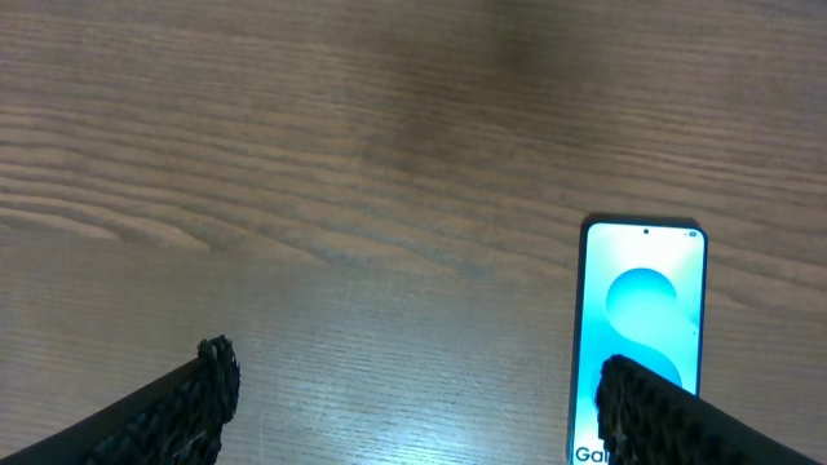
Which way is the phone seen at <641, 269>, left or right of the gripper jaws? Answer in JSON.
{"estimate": "right"}
